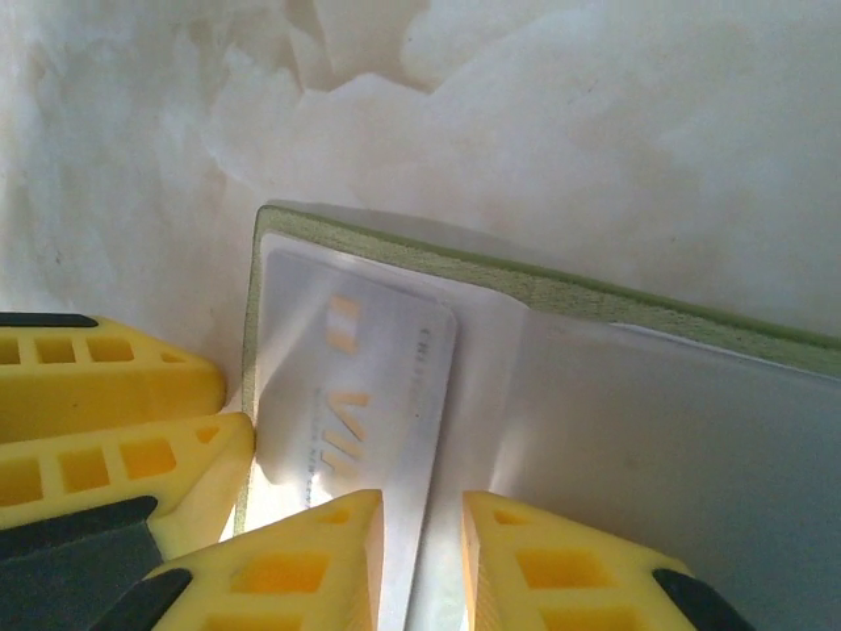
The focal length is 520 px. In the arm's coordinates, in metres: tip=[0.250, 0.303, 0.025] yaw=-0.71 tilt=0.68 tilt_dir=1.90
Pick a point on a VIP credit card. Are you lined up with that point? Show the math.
VIP credit card: at (350, 381)
Going straight down, the gripper lands at: (454, 494)
Error right in the picture ≈ -0.027 m
Error up in the picture ≈ 0.019 m
Picture right, in the arm's axes = (cos(yaw), sin(yaw)) = (cos(-0.71), sin(-0.71)) = (0.758, -0.652)
Picture up, in the arm's axes = (-sin(yaw), cos(yaw)) = (0.652, 0.758)
Move = error right × picture right + error up × picture up = -0.027 × (0.758, -0.652) + 0.019 × (0.652, 0.758) = (-0.008, 0.032) m
Target = tip + move = (0.250, 0.303) + (-0.008, 0.032) = (0.242, 0.335) m
Distance to move = √((-0.008)² + 0.032²) = 0.033 m
Lined up (within 0.02 m)? 0.033 ≥ 0.02, so no
